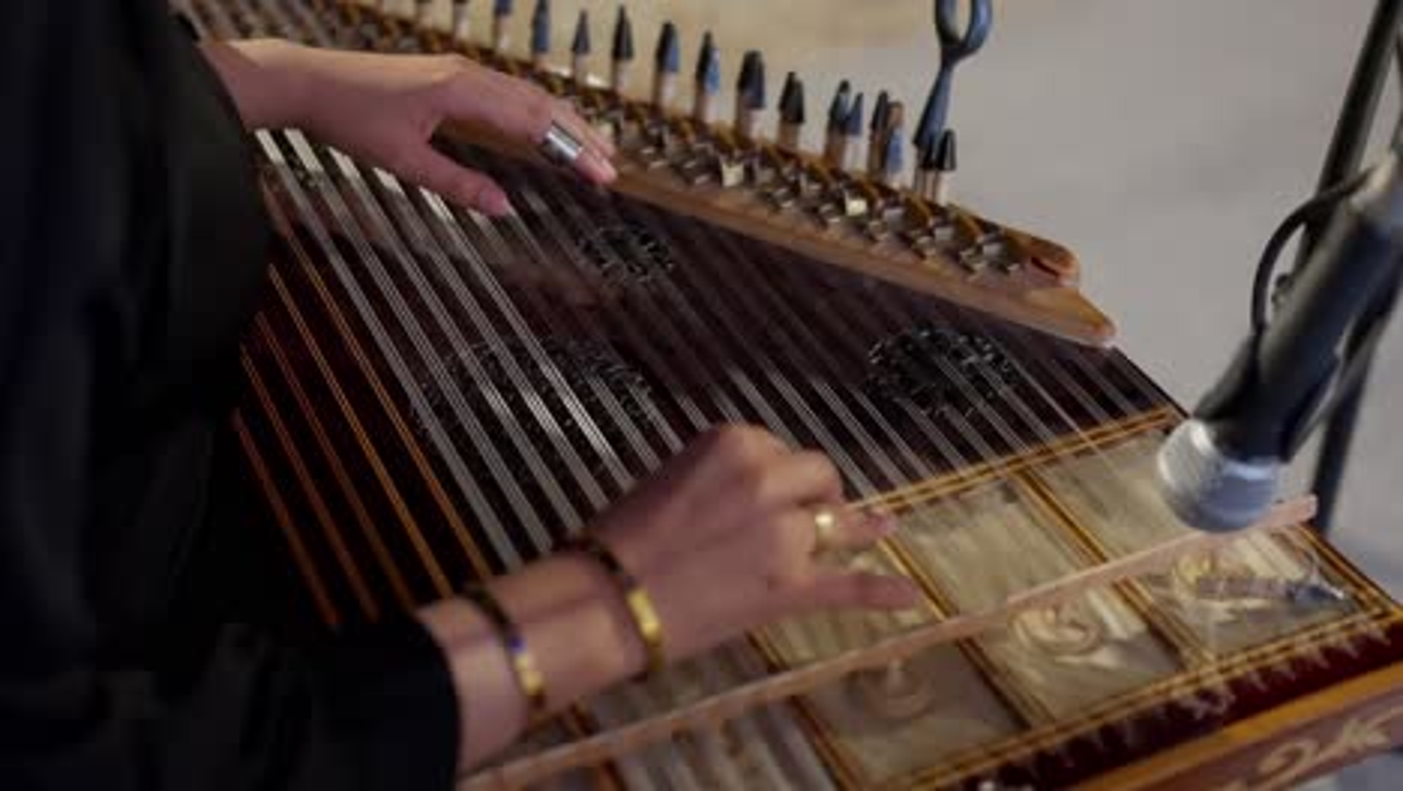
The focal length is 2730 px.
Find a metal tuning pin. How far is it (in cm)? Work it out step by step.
Location: (705, 79)
Edges: (702, 121), (708, 31)
Size in pixels = √((708 − 702)² + (121 − 31)²) = 90 px
Real size ≈ 4.7 cm
Depth = focal length × real size / size in pixels = 2730 × 4.7 / 90 = 142.6 cm
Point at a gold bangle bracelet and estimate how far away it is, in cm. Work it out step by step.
Location: (631, 600)
Edges: (592, 534), (664, 663)
Size in pixels = √((664 − 592)² + (663 − 534)²) = 148 px
Real size ≈ 5.9 cm
Depth = focal length × real size / size in pixels = 2730 × 5.9 / 148 = 108.8 cm
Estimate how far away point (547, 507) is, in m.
1.189
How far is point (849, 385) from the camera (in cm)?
127.2
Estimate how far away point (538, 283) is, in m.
1.331
